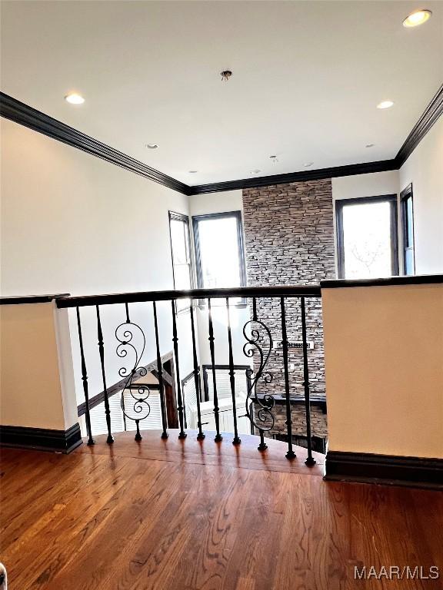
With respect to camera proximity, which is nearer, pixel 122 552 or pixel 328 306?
pixel 122 552

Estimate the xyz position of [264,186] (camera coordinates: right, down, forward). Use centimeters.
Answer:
(76, -191, 645)

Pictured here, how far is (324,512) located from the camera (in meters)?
1.45

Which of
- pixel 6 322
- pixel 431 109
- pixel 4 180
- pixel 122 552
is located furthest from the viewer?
pixel 431 109

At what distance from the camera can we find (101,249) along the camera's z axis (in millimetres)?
4246

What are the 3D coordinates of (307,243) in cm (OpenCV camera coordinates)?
(148, -88, 636)

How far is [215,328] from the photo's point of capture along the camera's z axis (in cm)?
690

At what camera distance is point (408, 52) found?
2703mm

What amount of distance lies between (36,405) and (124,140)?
305cm

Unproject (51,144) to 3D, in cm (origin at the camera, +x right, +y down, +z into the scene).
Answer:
(-162, -144, 351)

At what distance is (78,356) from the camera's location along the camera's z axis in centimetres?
375

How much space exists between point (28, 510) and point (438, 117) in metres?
4.46

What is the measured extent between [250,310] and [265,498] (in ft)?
17.2

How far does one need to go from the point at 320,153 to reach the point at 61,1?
388cm

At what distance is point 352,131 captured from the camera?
14.2 feet

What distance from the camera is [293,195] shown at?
20.7ft

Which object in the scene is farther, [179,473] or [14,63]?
[14,63]

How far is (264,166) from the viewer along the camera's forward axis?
5.61m

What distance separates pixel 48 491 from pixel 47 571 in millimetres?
519

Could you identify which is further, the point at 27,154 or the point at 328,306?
the point at 27,154

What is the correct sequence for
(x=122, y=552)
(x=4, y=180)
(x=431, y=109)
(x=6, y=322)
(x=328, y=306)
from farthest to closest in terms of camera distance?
1. (x=431, y=109)
2. (x=4, y=180)
3. (x=6, y=322)
4. (x=328, y=306)
5. (x=122, y=552)

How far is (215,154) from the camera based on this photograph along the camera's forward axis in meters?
4.86

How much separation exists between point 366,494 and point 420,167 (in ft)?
13.6
